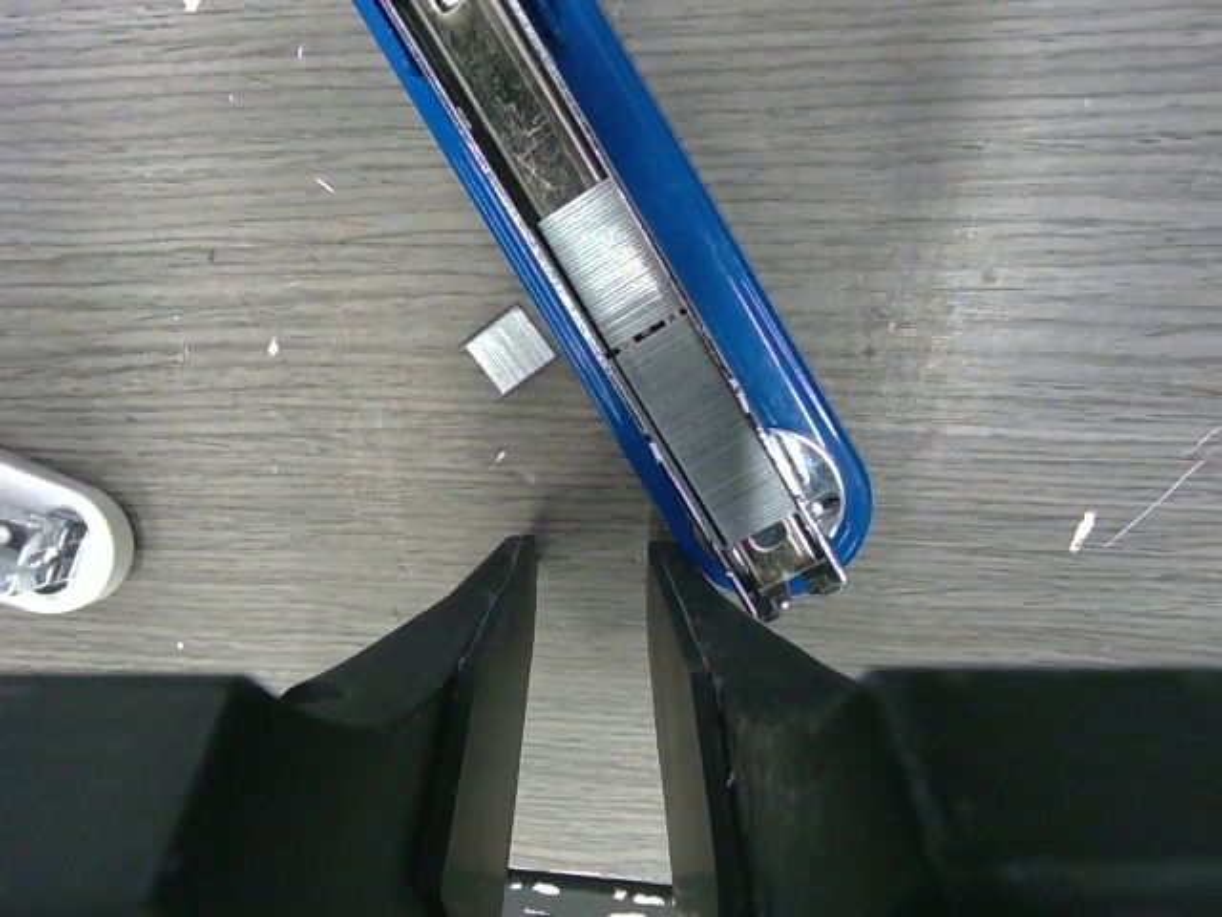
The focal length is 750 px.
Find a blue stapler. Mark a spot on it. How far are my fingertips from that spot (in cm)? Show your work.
Where the fingertips would meet: pixel (589, 557), depth ≈ 14.9 cm
Blue stapler: pixel (527, 90), depth ≈ 10.3 cm
Ahead = object depth − fingertip depth = 10.3 − 14.9 = -4.6 cm
Right of the fingertips ≈ -0.8 cm
Down from the fingertips ≈ -7.0 cm
Distance = √(ahead² + right² + down²) = √((-4.6)² + (-0.8)² + (-7.0)²) = 8.4 cm
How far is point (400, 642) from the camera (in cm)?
9.2
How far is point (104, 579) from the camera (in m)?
0.163
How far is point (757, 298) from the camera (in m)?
0.119
